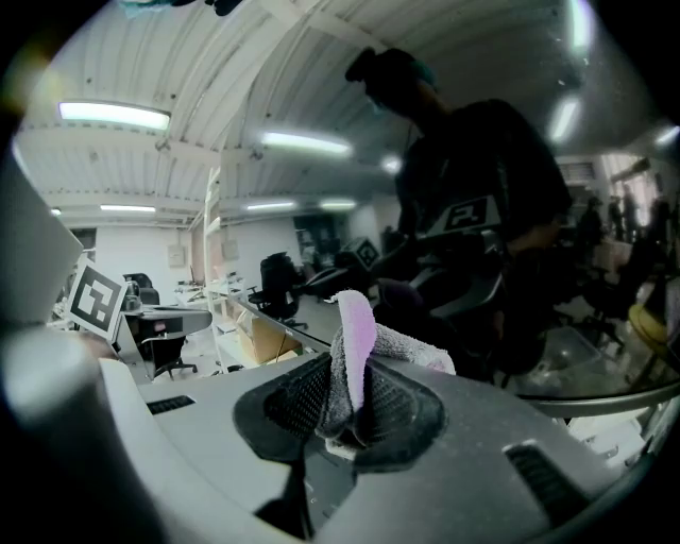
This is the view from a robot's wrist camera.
The spot at (210, 206) or the spot at (257, 330): which one is nearer the camera?
spot at (257, 330)
Distance of the spot at (333, 388) from the lens? Give it in cm.
9.0
Which one is deeper in the image, the spot at (288, 352) or the spot at (207, 209)?
spot at (207, 209)
Distance between the spot at (333, 388) and the spot at (210, 206) please
Give it in cm.
160.2
distance camera the spot at (268, 357)
Give it in cm.
78.0
How far is the spot at (244, 323) from me, looking through this camera? Give it in cm.
74.0
